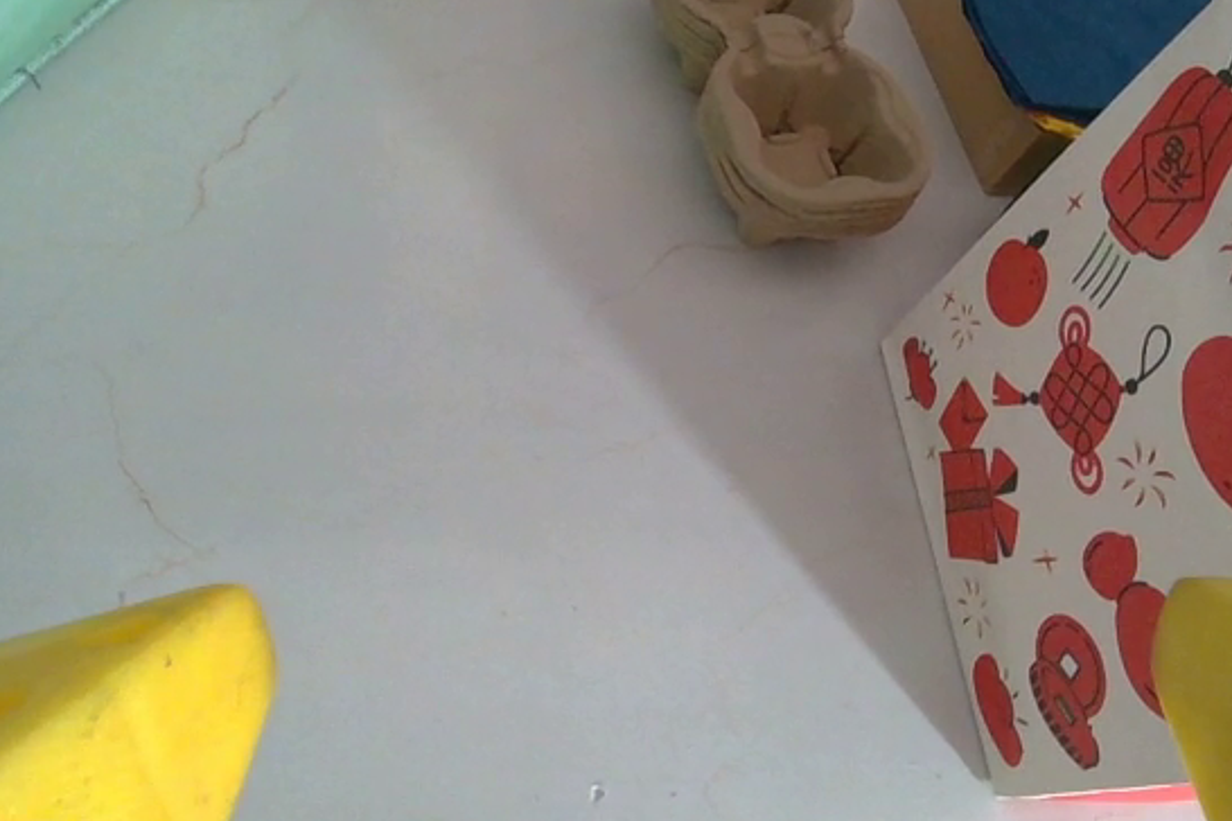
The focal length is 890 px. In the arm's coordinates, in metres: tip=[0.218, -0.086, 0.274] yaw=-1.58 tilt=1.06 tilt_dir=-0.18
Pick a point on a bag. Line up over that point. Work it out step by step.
Bag: at (1158, 380)
Where the gripper would land: (488, 805)
Gap right in the image: about 0.184 m
Gap up in the image: about 0.112 m
Image right, in the arm's axes = (cos(yaw), sin(yaw)) = (cos(-1.58), sin(-1.58)) = (-0.009, -1.000)
Image up, in the arm's axes = (-sin(yaw), cos(yaw)) = (1.000, -0.009)
Move = gap right * image right + gap up * image up = 0.184 * (-0.009, -1.000) + 0.112 * (1.000, -0.009) = (0.110, -0.185) m
Target = tip + move = (0.218, -0.086) + (0.110, -0.185) = (0.328, -0.271) m
Distance to move = sqrt(0.110^2 + (-0.185)^2) = 0.215 m
Lined up to begin with (within 0.02 m)? 0.215 >= 0.02, so no
